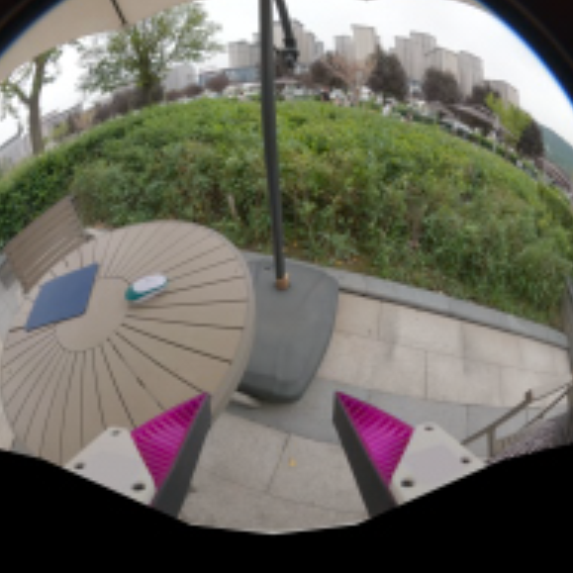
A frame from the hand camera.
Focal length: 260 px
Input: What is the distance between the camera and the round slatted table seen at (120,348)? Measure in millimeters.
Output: 421 mm.
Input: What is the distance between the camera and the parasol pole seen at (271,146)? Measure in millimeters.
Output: 855 mm.
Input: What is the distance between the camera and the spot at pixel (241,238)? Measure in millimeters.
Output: 1923 mm.
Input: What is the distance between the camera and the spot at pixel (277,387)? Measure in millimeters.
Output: 1111 mm.
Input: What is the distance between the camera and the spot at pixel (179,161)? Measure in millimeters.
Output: 1893 mm.
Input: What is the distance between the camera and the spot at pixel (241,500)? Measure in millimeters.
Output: 808 mm.
